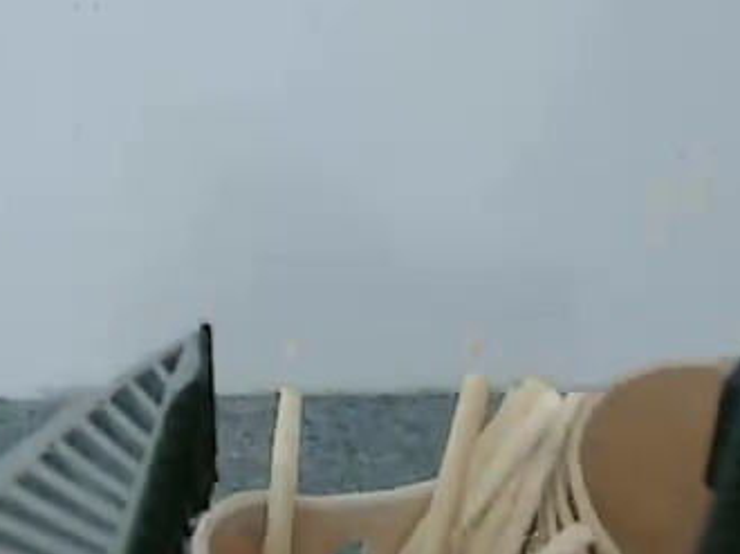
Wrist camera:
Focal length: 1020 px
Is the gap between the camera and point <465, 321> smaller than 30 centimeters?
Nope
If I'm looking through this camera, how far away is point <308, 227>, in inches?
17.7 inches
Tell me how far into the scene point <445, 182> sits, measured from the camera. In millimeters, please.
447 millimeters
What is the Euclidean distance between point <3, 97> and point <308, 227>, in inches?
5.6 inches
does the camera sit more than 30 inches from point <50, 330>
Nope
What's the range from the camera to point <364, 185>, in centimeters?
44.0 centimeters
